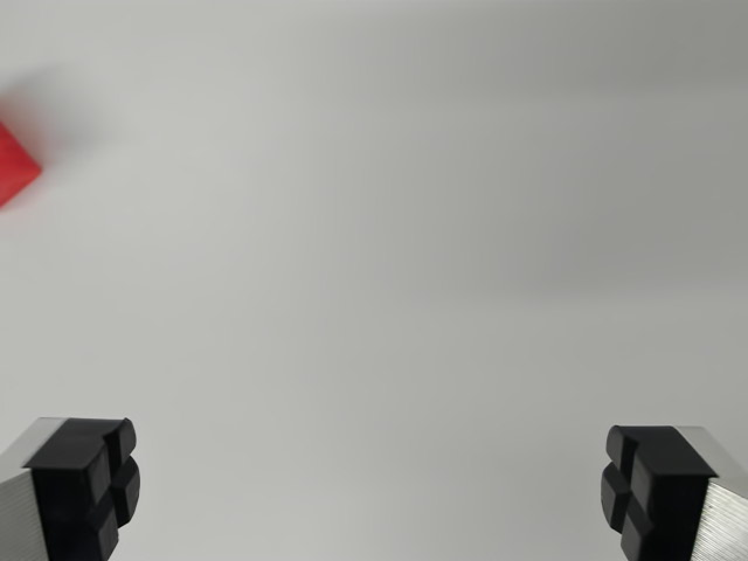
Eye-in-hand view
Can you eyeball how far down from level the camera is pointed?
Around 71°
